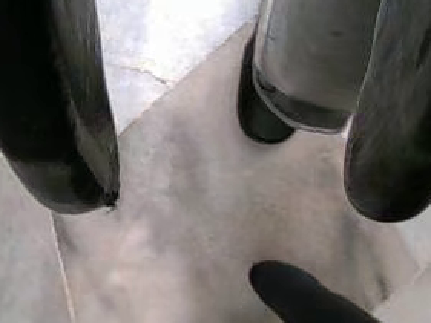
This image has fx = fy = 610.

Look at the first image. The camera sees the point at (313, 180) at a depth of 61.0cm.
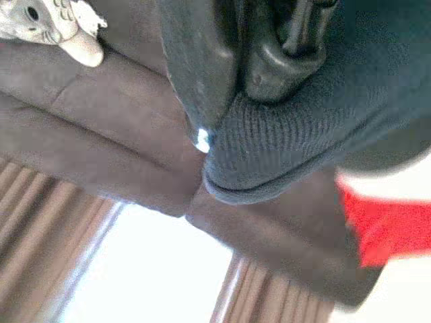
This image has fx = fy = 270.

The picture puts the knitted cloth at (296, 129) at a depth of 6.4cm.
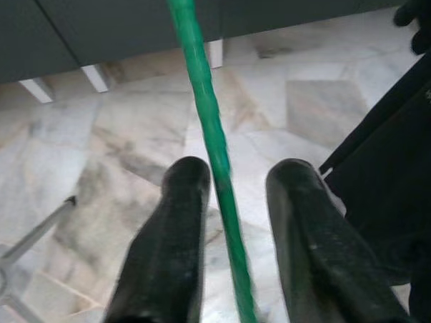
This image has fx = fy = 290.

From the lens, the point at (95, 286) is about 69.3cm away.
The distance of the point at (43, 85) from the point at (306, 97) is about 81.0cm.
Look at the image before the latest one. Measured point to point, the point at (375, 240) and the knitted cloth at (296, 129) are 91.7cm apart.
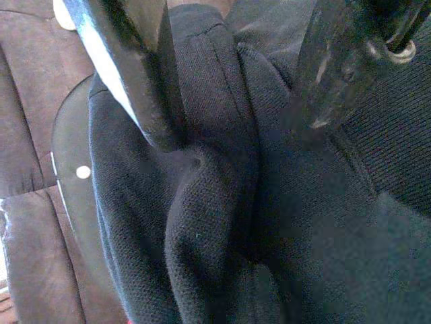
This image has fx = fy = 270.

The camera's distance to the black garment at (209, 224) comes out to 6.9cm.
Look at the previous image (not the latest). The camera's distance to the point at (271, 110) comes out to 86.9cm.
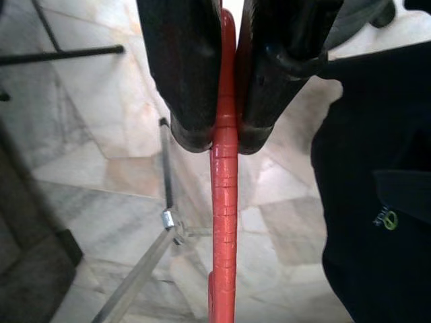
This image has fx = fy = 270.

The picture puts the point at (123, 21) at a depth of 74.1cm.
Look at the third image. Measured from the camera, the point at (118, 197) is 78.3cm away.
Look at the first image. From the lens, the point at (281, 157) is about 61.0cm away.
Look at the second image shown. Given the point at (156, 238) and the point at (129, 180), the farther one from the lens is the point at (156, 238).
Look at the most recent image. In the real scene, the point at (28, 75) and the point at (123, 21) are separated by 36.1cm, point to point.
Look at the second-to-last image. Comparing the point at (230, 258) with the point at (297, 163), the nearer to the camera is the point at (230, 258).
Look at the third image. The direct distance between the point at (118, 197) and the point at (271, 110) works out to 51.3cm.
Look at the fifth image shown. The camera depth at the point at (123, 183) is 86.8cm.
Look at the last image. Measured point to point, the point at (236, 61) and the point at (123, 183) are 85.5cm apart.
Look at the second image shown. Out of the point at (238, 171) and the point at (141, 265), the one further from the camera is the point at (141, 265).
